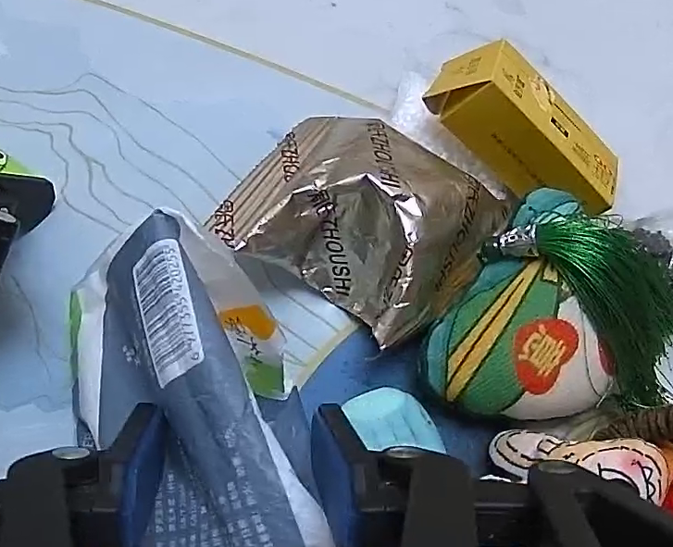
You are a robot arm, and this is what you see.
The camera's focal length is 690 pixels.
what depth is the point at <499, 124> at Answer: 24.2 centimetres
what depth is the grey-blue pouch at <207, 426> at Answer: 12.5 centimetres
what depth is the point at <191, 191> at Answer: 25.7 centimetres
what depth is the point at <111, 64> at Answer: 29.5 centimetres
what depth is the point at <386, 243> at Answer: 20.7 centimetres
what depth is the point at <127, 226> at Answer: 24.4 centimetres
